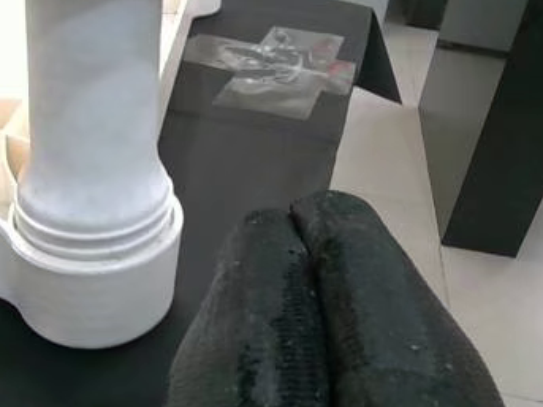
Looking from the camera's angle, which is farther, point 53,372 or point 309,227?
point 53,372

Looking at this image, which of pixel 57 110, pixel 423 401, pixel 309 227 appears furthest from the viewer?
pixel 57 110

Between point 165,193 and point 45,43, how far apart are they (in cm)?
7.0

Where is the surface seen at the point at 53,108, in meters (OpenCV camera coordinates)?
(-0.064, -0.028, 0.186)

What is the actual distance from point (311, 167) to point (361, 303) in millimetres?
313

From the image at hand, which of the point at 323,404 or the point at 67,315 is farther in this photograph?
the point at 67,315

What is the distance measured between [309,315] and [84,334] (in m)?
0.175

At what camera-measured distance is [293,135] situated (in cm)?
40.9

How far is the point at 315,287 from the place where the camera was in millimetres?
77

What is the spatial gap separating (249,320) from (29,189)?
0.162m

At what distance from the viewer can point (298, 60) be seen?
1.674ft

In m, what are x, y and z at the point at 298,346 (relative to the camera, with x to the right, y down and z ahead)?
(0.003, 0.014, 0.066)

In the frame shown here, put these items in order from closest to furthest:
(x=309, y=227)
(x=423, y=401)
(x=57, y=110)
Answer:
(x=423, y=401) → (x=309, y=227) → (x=57, y=110)

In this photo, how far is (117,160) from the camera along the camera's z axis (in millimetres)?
201

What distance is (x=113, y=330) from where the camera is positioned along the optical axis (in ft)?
0.754

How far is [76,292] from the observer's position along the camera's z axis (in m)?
0.215

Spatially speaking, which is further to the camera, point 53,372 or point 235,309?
point 53,372

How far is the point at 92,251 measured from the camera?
0.689 feet

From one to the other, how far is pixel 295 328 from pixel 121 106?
13.7 centimetres

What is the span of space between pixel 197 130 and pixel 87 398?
0.210m

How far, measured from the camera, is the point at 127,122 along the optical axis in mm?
195

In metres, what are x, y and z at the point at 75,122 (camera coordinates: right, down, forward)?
(-0.058, -0.024, 0.188)

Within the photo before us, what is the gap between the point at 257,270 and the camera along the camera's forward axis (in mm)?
75
